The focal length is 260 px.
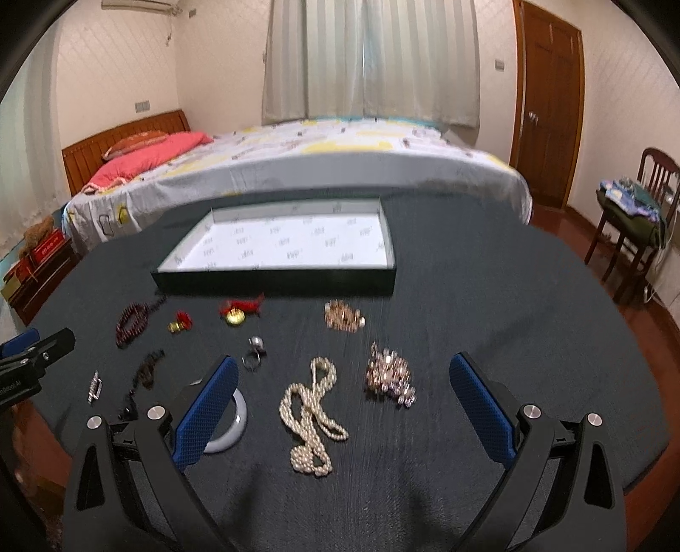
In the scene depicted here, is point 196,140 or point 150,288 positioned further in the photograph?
point 196,140

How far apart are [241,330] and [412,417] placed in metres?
0.19

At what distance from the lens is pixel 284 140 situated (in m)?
0.94

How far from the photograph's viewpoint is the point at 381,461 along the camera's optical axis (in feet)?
0.51

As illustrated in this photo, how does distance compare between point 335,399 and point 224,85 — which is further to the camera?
point 224,85

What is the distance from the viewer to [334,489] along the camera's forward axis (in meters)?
0.14

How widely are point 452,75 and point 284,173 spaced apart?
1.70 m

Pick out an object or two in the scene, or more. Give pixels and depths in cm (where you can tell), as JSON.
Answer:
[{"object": "crystal bracelet", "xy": [388, 378]}, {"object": "pearl necklace", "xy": [309, 416]}, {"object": "bed", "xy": [297, 165], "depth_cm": 62.2}, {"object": "gold bead bracelet", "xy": [342, 316]}, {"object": "shallow black tray", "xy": [276, 280], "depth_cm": 29.1}, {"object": "chair", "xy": [633, 225]}]

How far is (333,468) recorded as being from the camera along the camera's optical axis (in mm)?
153

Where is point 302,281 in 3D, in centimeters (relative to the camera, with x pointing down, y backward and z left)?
(-0.4, -29.0, 4.6)

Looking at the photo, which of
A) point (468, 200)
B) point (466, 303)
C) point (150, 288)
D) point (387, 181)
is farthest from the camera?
point (387, 181)

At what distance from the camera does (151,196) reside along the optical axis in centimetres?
69.3

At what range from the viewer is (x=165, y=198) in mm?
692

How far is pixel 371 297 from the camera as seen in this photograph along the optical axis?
29.2cm

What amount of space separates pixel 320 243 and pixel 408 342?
20.9 cm

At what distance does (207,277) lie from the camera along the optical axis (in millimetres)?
294

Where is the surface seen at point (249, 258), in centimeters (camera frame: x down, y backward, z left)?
(-3.9, -36.3, 13.8)

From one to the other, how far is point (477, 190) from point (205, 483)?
2.486ft
